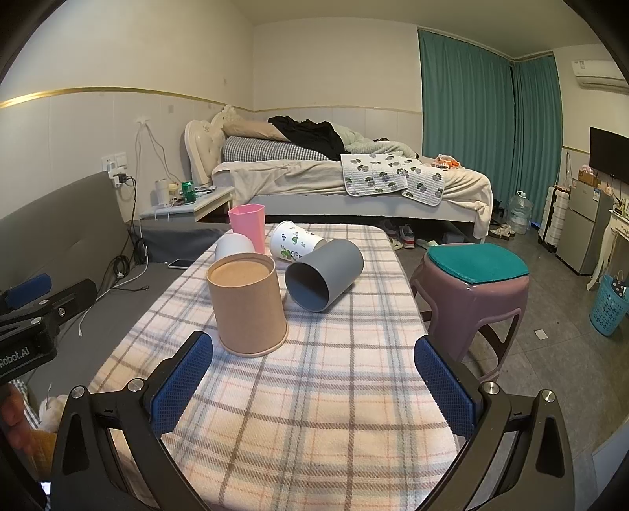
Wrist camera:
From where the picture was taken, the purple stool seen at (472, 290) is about 428 millimeters away.
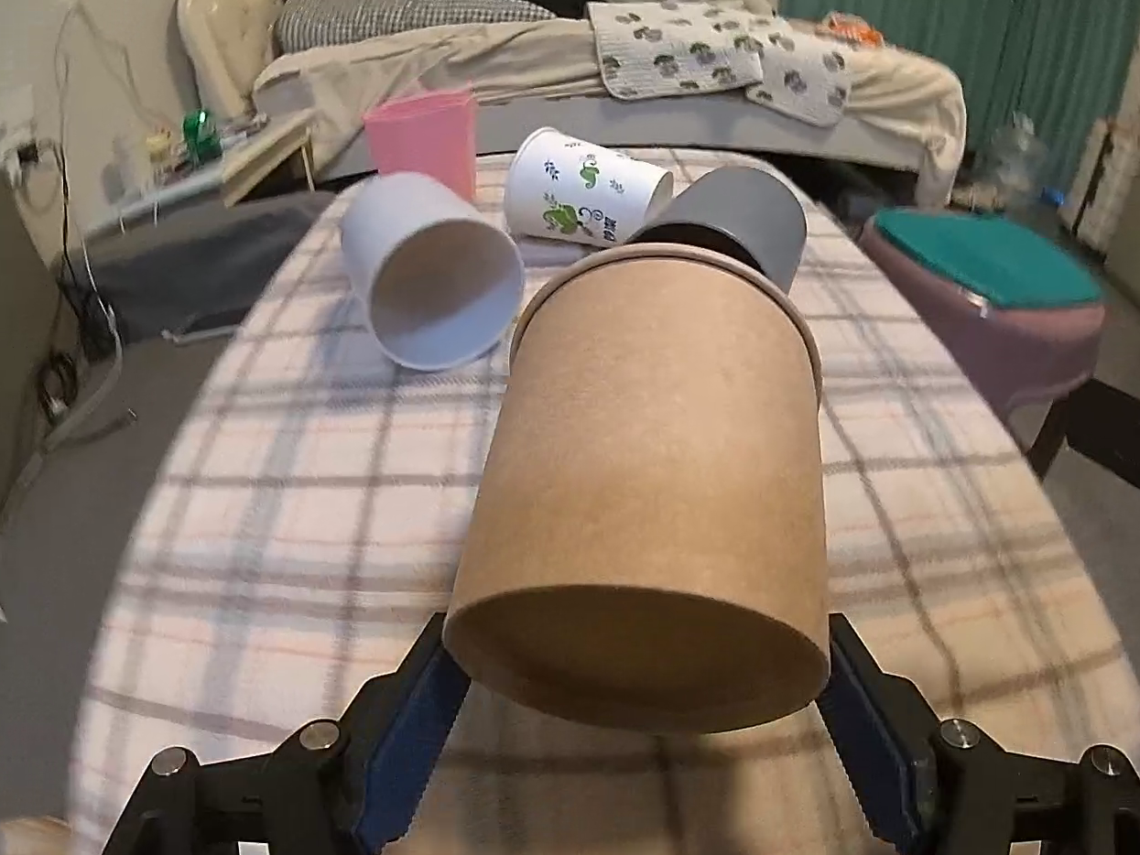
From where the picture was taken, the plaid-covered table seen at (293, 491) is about 190 millimeters away.
